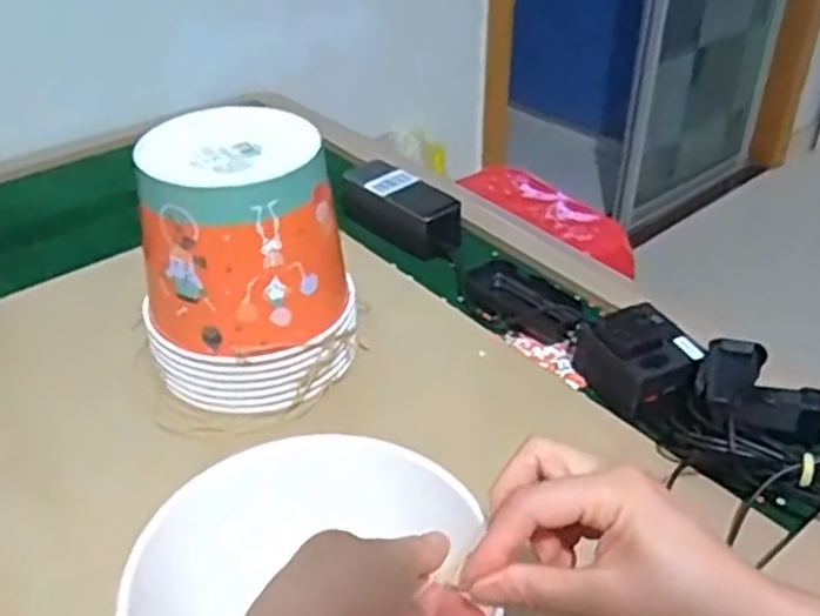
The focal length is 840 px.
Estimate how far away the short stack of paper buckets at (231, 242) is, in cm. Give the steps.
Endpoints: (244, 106), (244, 413)
Physical span ≈ 23.5 cm
Span in the image = 413 - 106 = 307 px
Depth = focal length · physical span / span in the image = 840 · 23.5 / 307 = 64.3 cm
